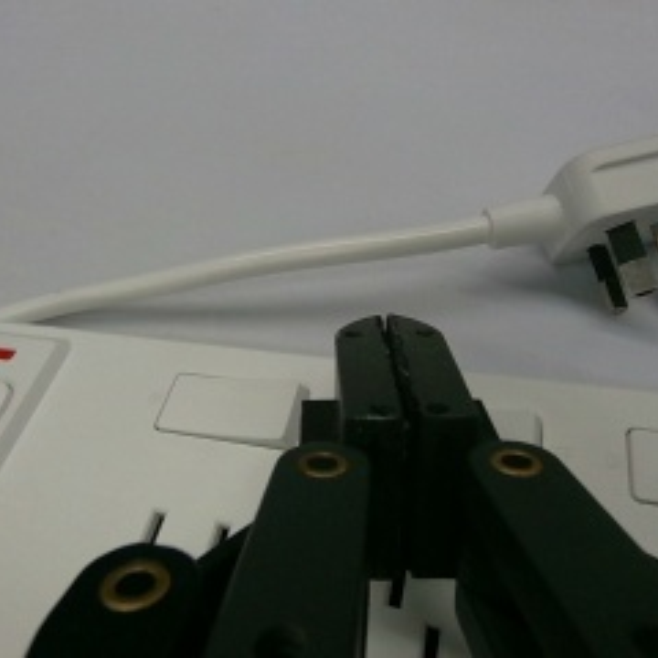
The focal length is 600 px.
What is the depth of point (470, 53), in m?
0.237
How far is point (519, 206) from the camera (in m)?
0.145
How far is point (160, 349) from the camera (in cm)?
13.0
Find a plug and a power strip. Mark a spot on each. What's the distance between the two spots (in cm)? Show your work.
Plug: pixel (631, 190), depth ≈ 13.2 cm
Power strip: pixel (78, 445), depth ≈ 11.8 cm
Gap in the image plane ≈ 12.9 cm
Depth gap = 13.2 - 11.8 = 1.4 cm
Distance = √(gap in the image plane² + depth gap²) = √(12.9² + 1.4²) = 13.0 cm
